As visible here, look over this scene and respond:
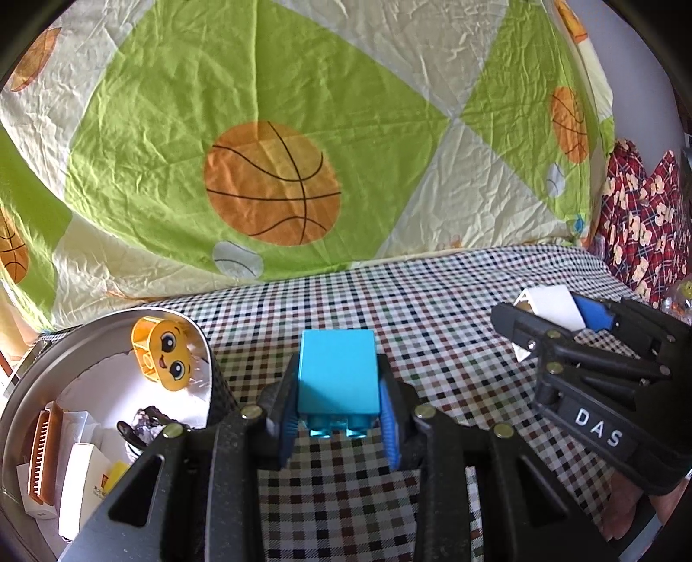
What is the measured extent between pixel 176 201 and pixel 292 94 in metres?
0.178

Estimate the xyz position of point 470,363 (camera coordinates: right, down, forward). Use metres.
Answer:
(0.115, 0.059, 0.204)

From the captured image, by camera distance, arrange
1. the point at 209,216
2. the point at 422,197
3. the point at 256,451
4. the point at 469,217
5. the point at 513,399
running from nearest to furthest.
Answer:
1. the point at 256,451
2. the point at 513,399
3. the point at 209,216
4. the point at 422,197
5. the point at 469,217

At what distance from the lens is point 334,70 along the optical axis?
213 millimetres

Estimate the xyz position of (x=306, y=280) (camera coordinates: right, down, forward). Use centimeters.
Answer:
(-4.3, -2.0, 35.9)

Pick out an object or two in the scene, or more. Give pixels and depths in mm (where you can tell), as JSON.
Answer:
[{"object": "white block", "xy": [549, 305], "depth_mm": 110}, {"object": "round metal tin", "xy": [39, 376]}, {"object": "yellow face block", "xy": [167, 359], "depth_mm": 175}, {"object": "cyan toy brick", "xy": [337, 372], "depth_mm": 101}, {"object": "red patterned fabric", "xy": [645, 225]}, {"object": "basketball-print quilt", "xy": [273, 186], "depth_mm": 275}]

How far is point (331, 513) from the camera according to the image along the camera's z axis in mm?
113

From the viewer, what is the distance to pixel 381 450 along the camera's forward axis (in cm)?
14.9

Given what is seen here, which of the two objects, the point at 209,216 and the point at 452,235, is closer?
the point at 209,216

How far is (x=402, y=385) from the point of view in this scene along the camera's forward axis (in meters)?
0.092

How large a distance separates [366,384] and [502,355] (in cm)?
17.6

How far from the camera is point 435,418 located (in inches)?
2.80

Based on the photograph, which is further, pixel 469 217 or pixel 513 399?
pixel 469 217

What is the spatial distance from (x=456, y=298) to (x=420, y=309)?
0.053 meters

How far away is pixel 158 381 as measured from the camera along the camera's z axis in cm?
16.9

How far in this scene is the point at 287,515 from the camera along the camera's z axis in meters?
0.112

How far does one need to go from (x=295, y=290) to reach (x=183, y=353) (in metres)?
0.172

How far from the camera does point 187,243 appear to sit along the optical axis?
0.295m
